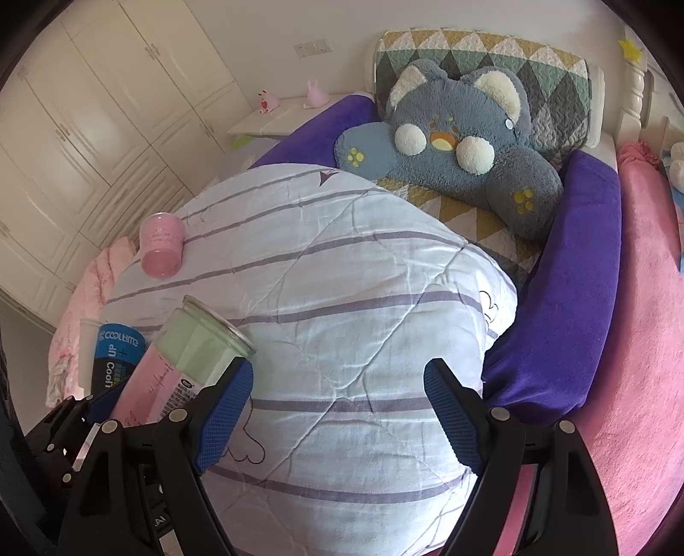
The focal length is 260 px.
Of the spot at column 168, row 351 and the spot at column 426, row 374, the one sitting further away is the spot at column 168, row 351.
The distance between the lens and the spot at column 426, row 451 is 0.125m.
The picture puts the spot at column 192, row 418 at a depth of 0.070m.
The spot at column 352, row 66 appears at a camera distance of 0.830m.
